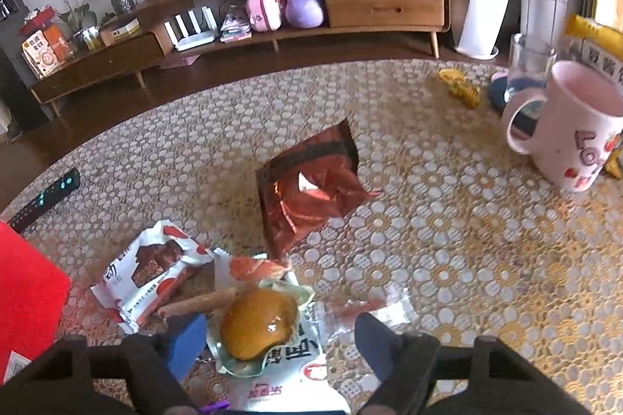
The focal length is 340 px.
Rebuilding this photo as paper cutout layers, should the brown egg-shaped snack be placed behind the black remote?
No
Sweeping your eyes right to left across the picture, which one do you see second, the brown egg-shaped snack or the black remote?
The black remote
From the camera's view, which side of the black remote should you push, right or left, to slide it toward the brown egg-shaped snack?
Left
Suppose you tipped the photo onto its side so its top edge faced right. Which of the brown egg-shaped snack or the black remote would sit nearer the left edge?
The brown egg-shaped snack
